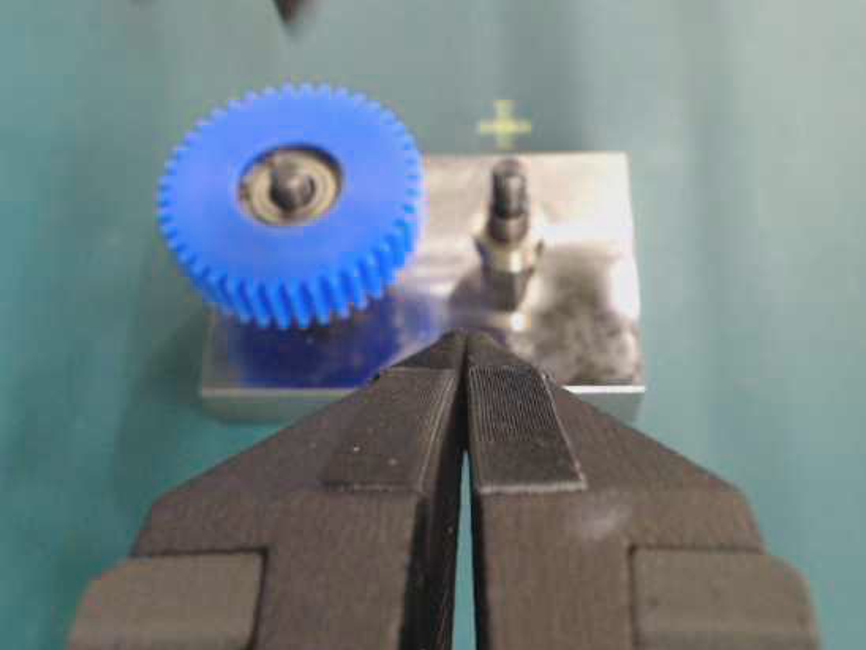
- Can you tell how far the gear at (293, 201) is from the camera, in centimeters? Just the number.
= 31.6
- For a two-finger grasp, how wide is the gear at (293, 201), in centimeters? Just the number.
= 8.4
